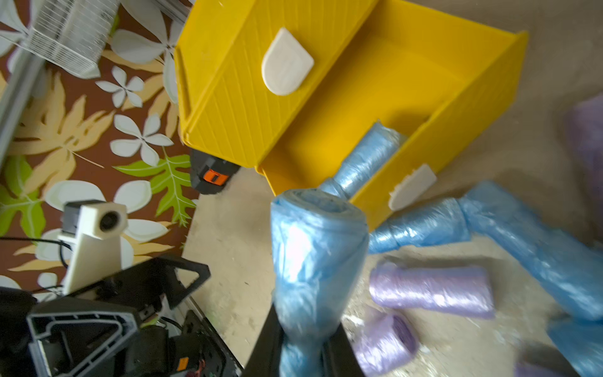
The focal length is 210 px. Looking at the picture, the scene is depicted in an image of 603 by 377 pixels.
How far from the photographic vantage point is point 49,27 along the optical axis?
0.44 meters

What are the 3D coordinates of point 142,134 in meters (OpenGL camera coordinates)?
(-0.457, 0.143, -0.611)

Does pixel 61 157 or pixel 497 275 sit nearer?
pixel 497 275

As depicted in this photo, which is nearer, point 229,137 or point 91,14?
point 229,137

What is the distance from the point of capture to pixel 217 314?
46.9cm

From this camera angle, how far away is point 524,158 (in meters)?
0.20

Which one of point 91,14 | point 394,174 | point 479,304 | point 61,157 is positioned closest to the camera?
point 394,174

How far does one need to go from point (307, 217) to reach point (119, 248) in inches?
11.05

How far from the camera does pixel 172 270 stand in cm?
27.1

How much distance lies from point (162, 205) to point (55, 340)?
1.832ft

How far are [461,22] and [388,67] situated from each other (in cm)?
9.3

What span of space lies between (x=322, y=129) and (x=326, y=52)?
3.92 inches

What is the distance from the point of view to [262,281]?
1.302 ft

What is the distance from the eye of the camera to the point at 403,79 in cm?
21.1

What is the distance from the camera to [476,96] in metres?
0.13

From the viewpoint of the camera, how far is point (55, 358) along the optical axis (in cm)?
16.4

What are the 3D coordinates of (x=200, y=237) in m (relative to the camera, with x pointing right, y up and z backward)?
(-0.287, -0.135, -0.612)

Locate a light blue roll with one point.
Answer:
[316,255]
